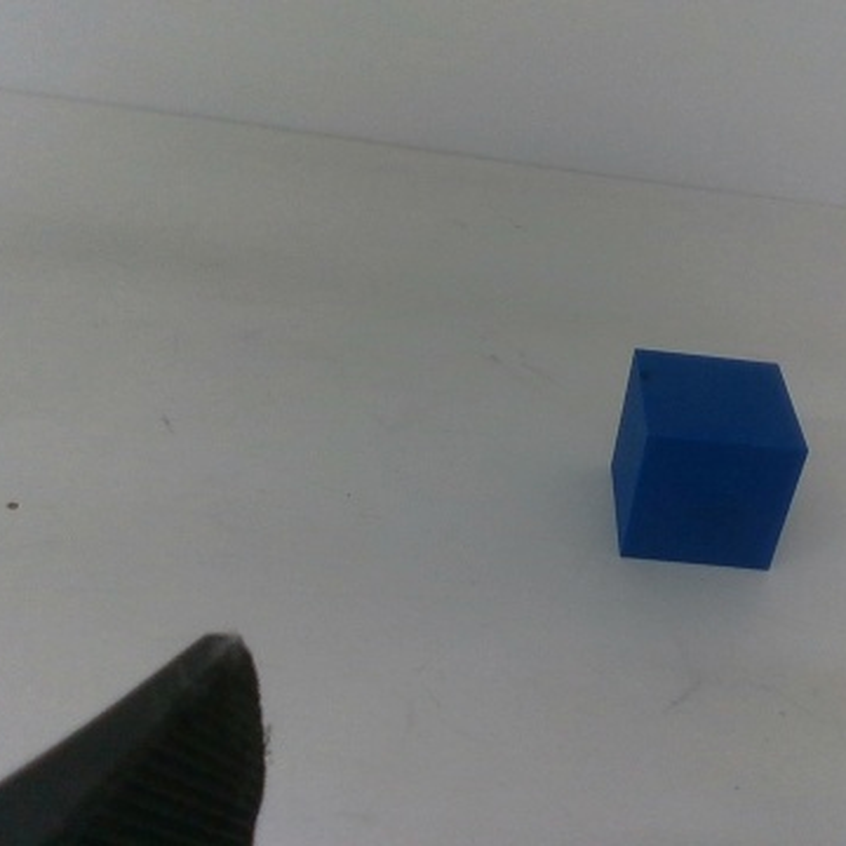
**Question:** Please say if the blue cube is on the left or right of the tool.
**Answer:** right

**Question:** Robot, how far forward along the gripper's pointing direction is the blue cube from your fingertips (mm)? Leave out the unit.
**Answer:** 206

